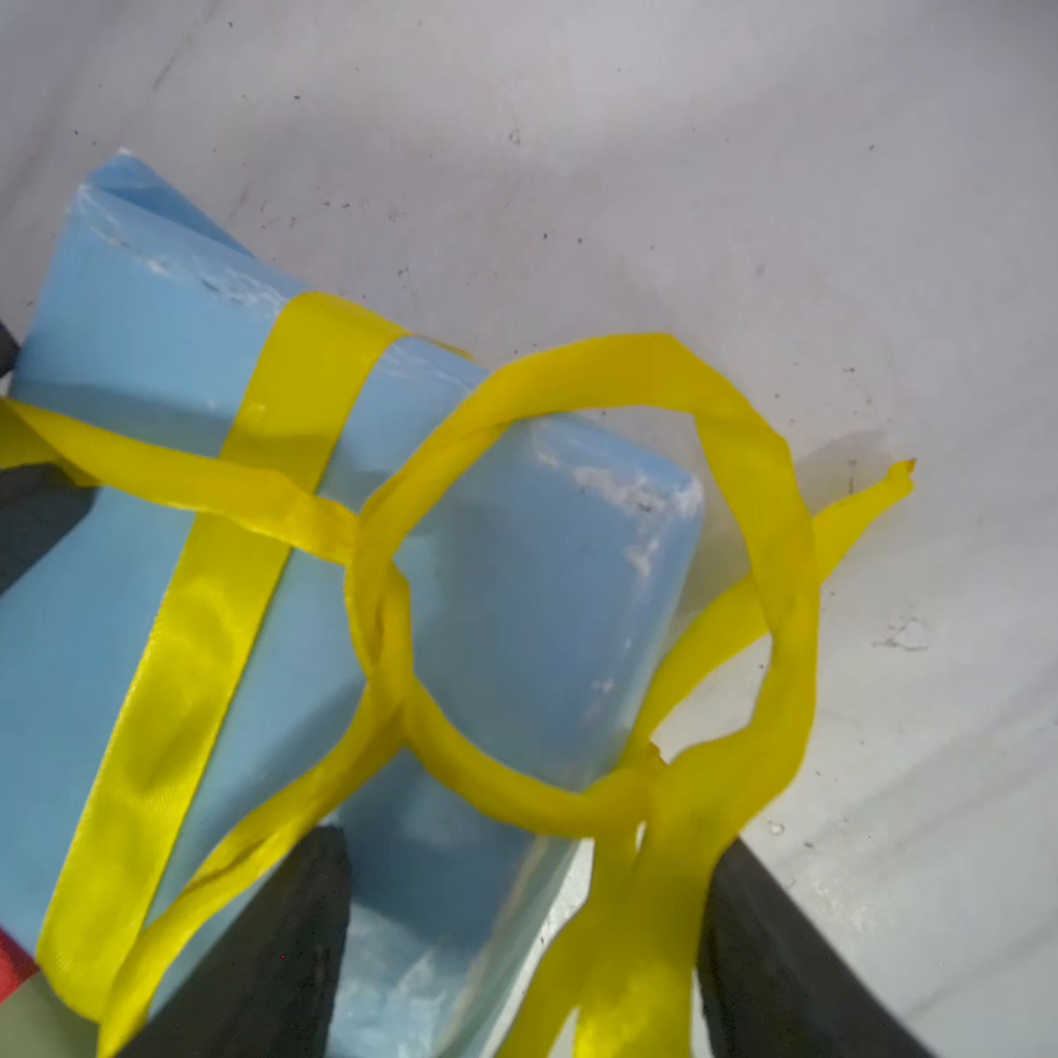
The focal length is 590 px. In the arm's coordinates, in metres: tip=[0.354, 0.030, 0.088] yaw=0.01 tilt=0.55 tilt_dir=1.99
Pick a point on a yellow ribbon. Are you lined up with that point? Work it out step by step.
Yellow ribbon: at (641, 1023)
Spot straight below the gripper: (514, 856)
Error right in the picture ≈ 0.020 m
Error up in the picture ≈ -0.013 m
Picture right, in the arm's axes = (cos(yaw), sin(yaw)) = (cos(0.01), sin(0.01)) = (1.000, 0.010)
Picture up, in the arm's axes = (-sin(yaw), cos(yaw)) = (-0.010, 1.000)
Move = error right × picture right + error up × picture up = 0.020 × (1.000, 0.010) + (-0.013) × (-0.010, 1.000) = (0.020, -0.013) m
Goal = tip + move = (0.354, 0.030) + (0.020, -0.013) = (0.374, 0.017) m
Length of the move = √(0.020² + (-0.013)²) = 0.024 m
Lined up (within 0.02 m)? 0.024 ≥ 0.02, so no
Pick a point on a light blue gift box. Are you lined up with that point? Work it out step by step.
Light blue gift box: at (541, 563)
Spot straight below the gripper: (514, 856)
Error right in the picture ≈ 0.005 m
Error up in the picture ≈ 0.044 m
Picture right, in the arm's axes = (cos(yaw), sin(yaw)) = (cos(0.01), sin(0.01)) = (1.000, 0.010)
Picture up, in the arm's axes = (-sin(yaw), cos(yaw)) = (-0.010, 1.000)
Move = error right × picture right + error up × picture up = 0.005 × (1.000, 0.010) + 0.044 × (-0.010, 1.000) = (0.005, 0.044) m
Goal = tip + move = (0.354, 0.030) + (0.005, 0.044) = (0.359, 0.074) m
Length of the move = √(0.005² + 0.044²) = 0.044 m
Lined up (within 0.02 m)? 0.044 ≥ 0.02, so no
